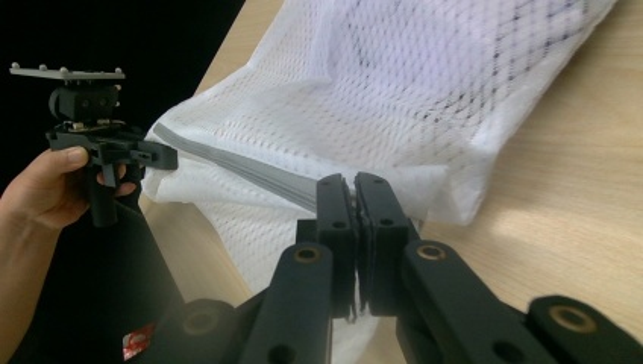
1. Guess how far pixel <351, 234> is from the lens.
about 8 centimeters
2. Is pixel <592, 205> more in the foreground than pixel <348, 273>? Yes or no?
no
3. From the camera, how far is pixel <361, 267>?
about 8 centimeters
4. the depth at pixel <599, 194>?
about 13 centimeters
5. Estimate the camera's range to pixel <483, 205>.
about 17 centimeters
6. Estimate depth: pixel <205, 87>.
about 54 centimeters
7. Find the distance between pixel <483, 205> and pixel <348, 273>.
about 12 centimeters
